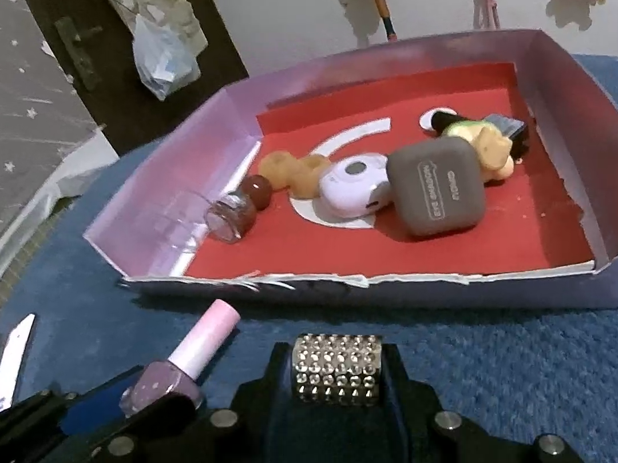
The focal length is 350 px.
more distant of the small jar at column 233, row 212 / the bottle at column 178, row 372 ... The small jar.
true width of the small jar at column 233, row 212 ... 4 centimeters.
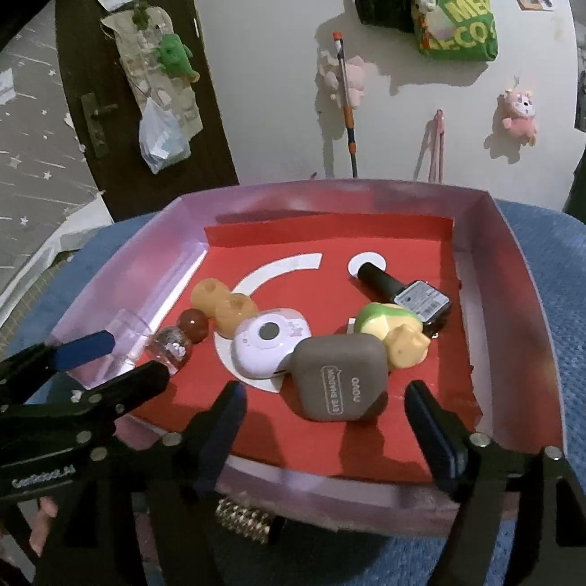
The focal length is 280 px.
more distant of the dark nail polish bottle at column 419, row 298 / the grey eyeshadow case at column 340, row 373 ... The dark nail polish bottle.
true width of the grey eyeshadow case at column 340, row 373 ... 5 centimeters.
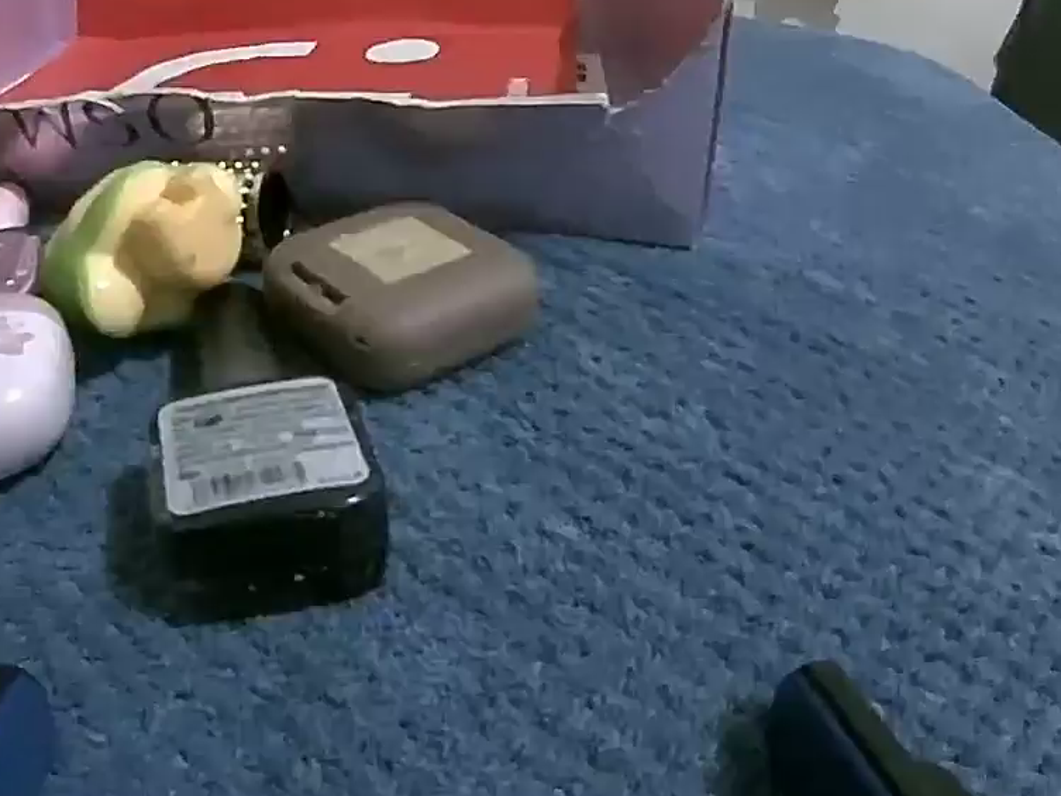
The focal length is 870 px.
more distant of the brown case at column 403, row 293 / the dark bottle at column 262, row 471 ... The brown case.
true width of the brown case at column 403, row 293 ... 5 centimeters.
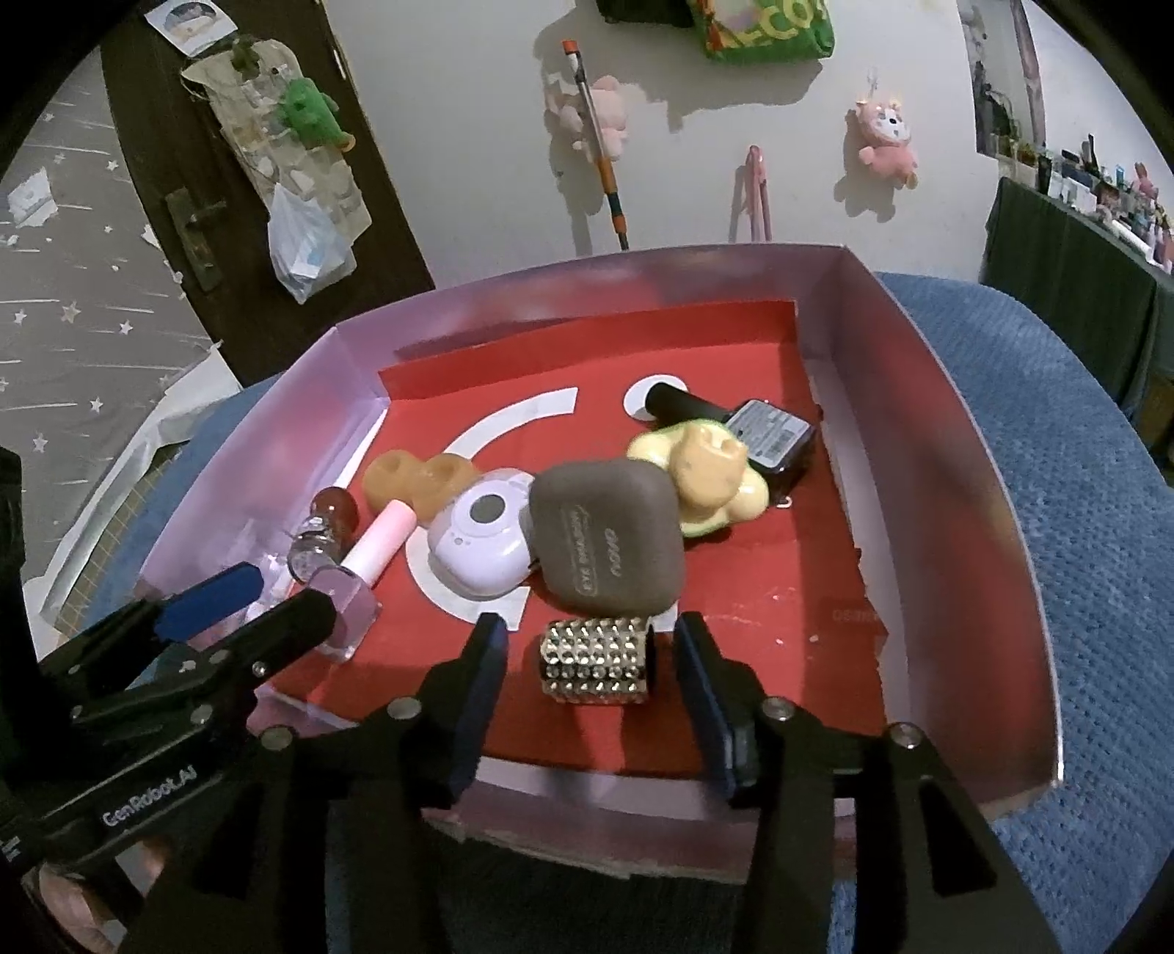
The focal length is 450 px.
true width of the gold studded cylinder at column 593, row 660 ... 3 centimeters.
